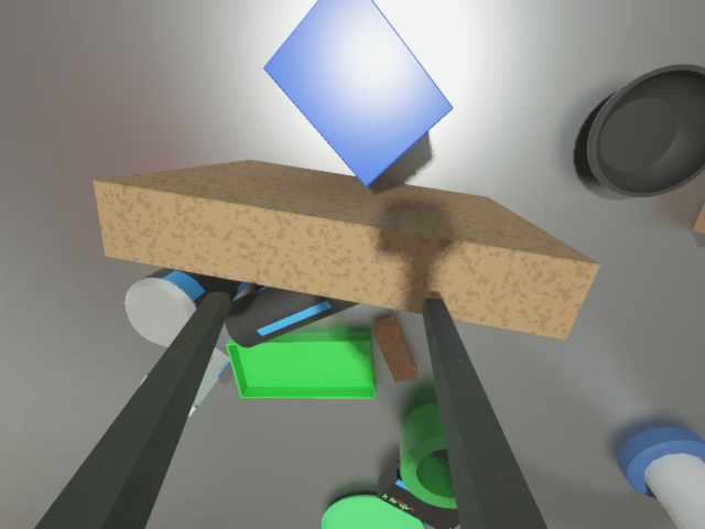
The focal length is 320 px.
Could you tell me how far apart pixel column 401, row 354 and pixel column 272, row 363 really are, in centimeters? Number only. 15.6
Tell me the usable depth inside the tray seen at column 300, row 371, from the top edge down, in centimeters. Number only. 1.6
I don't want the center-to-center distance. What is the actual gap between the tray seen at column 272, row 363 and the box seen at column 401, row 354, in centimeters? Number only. 0.6
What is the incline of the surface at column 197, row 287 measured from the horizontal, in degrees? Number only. 90
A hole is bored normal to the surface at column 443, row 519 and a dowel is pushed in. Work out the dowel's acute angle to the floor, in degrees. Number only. 90
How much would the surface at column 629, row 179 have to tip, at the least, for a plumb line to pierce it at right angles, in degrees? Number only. 43
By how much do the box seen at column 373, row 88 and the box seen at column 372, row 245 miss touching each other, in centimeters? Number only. 1.0
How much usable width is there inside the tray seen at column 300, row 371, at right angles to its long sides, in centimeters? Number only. 7.3
